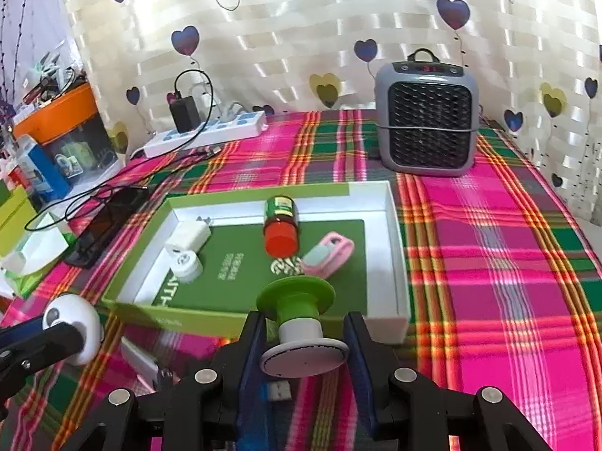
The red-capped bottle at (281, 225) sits 244 millimetres from the camera.
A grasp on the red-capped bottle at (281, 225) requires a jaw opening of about 30 millimetres.
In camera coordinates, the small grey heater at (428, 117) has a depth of 267 millimetres.
